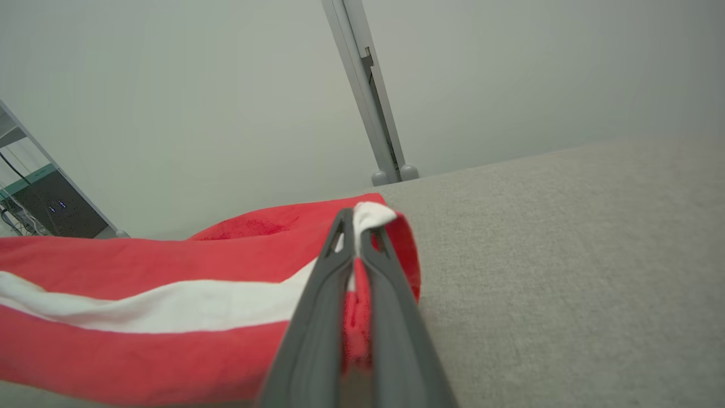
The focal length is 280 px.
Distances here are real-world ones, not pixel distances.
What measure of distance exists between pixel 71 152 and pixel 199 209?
417mm

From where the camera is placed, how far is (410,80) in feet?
1.739

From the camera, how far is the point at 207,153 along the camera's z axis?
71.1 cm

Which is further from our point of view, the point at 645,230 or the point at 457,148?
the point at 457,148

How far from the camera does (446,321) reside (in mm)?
174

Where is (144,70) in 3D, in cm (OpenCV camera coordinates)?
(-49.2, -29.6, 61.1)

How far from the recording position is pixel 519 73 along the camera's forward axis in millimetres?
488

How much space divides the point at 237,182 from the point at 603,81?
82.5cm

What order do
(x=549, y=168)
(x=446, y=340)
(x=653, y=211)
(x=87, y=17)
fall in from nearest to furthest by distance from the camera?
(x=446, y=340) < (x=653, y=211) < (x=549, y=168) < (x=87, y=17)

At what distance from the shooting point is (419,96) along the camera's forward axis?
54.4cm

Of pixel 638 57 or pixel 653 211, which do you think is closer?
pixel 653 211

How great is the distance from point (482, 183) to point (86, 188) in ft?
3.857

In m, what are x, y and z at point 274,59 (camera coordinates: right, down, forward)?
(-0.173, -0.283, 0.553)

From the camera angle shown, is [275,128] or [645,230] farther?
[275,128]

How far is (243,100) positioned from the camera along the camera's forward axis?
61.3 cm

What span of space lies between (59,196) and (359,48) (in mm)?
2019

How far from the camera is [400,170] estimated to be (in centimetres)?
64.3

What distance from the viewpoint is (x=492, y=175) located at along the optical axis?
0.305 metres

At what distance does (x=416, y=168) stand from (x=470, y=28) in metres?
0.282

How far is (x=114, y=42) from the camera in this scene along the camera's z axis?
0.585m

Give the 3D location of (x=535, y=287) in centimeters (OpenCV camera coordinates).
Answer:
(11.1, 5.5, 17.4)

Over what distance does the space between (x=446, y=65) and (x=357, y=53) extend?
0.169 m

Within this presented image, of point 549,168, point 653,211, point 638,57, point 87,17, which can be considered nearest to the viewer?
point 653,211
